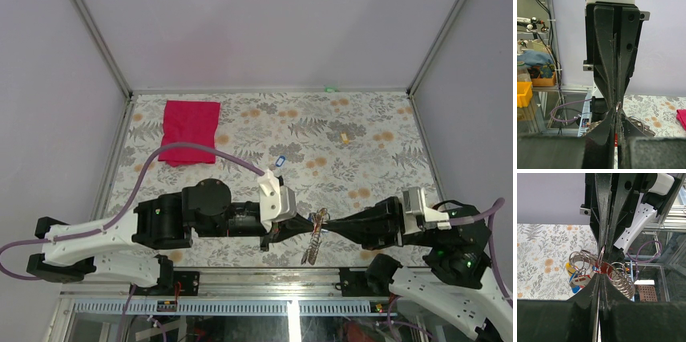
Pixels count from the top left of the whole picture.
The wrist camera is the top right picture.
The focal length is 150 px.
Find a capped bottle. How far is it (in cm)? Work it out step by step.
Location: (520, 71)
Endpoints: (519, 60), (524, 81)
Apparent size = √((524 - 519)² + (81 - 60)²) = 22 px
True size ≈ 10.6 cm
Distance from the camera = focal length · true size / apparent size = 150 · 10.6 / 22 = 72.3 cm
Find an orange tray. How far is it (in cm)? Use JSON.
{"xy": [533, 79], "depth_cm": 84.1}
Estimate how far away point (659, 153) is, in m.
0.032
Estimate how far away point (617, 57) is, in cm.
17.4
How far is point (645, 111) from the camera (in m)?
0.791
